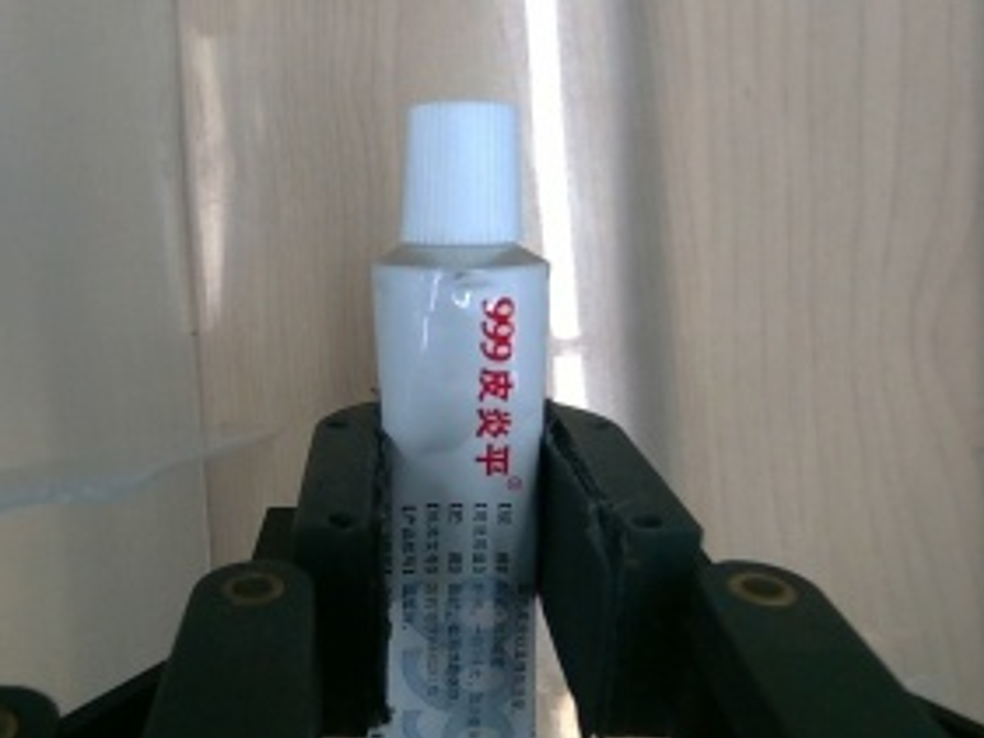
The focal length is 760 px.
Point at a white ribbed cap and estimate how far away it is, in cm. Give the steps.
Pixel: (460, 211)
Endpoints: (462, 103), (462, 243)
Apparent span = 243 - 103 = 140 px
Physical span ≈ 1.6 cm
Depth = focal length × physical span / apparent span = 760 × 1.6 / 140 = 8.7 cm
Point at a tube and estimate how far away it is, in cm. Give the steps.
Pixel: (460, 281)
Endpoints: (393, 469), (533, 472)
Apparent span = √((533 - 393)² + (472 - 469)²) = 140 px
Physical span ≈ 1.7 cm
Depth = focal length × physical span / apparent span = 760 × 1.7 / 140 = 9.2 cm
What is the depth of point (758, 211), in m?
0.156
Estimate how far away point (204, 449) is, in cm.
15.8
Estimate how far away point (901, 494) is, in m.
0.159
